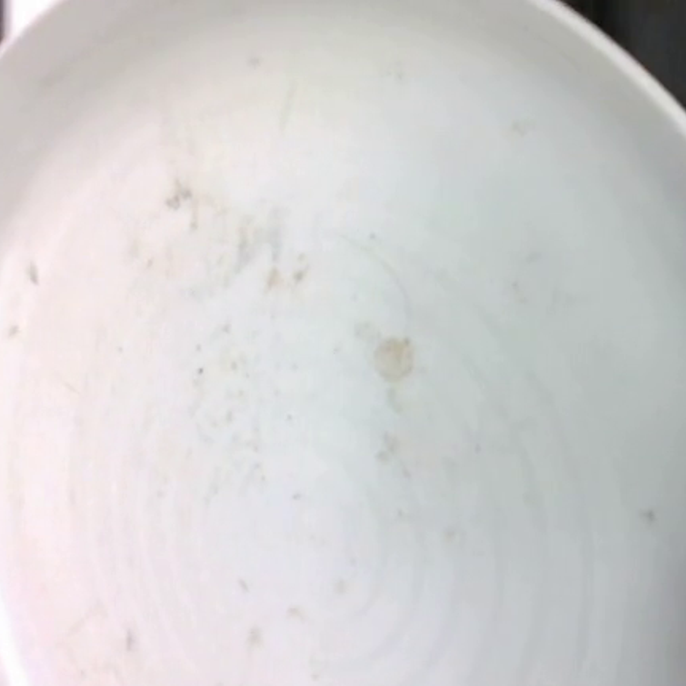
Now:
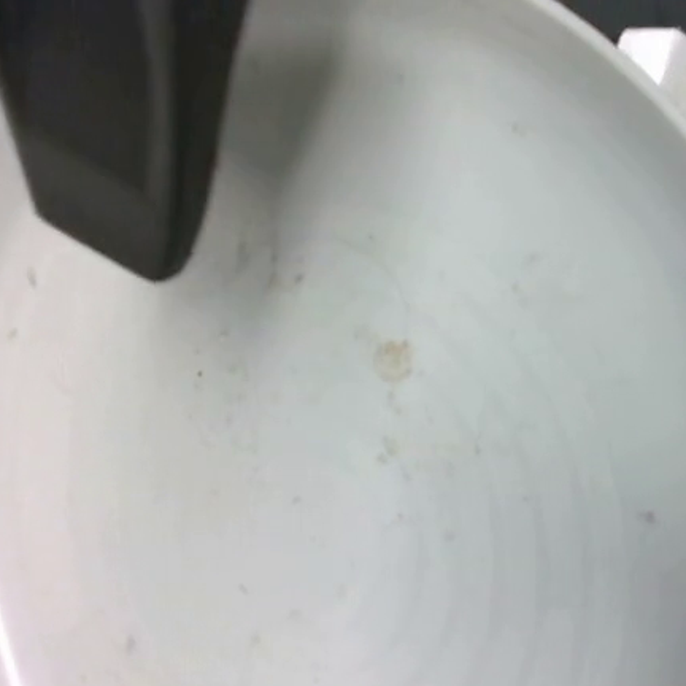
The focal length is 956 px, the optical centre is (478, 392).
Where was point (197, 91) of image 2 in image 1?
moved
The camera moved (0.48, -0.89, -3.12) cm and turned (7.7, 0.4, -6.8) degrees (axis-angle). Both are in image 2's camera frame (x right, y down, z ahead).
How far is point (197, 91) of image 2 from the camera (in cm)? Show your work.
Match in image 1: it moved, so can't triangulate
Depth: about 11.0 cm
